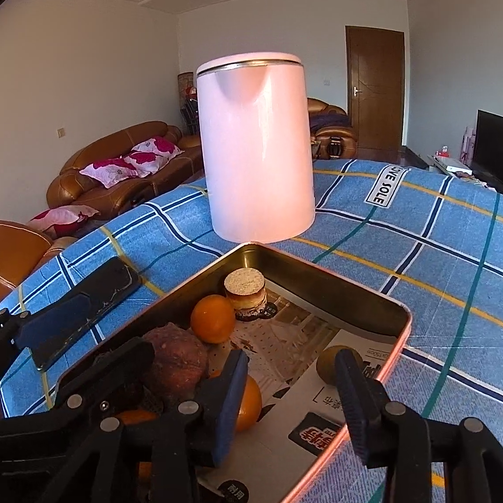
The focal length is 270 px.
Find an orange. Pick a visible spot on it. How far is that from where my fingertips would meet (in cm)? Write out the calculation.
Where the fingertips would meet: pixel (291, 360), depth ≈ 12.9 cm
Orange: pixel (213, 319), depth ≈ 18.7 cm
Ahead = object depth − fingertip depth = 18.7 − 12.9 = 5.8 cm
Right of the fingertips ≈ -5.4 cm
Down from the fingertips ≈ -1.2 cm
Distance = √(ahead² + right² + down²) = √(5.8² + (-5.4)² + (-1.2)²) = 8.0 cm
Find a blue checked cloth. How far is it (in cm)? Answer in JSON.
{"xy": [485, 294], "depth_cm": 22.3}
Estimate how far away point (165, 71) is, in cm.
269.7
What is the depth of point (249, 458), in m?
0.14
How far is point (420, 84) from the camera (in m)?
2.56
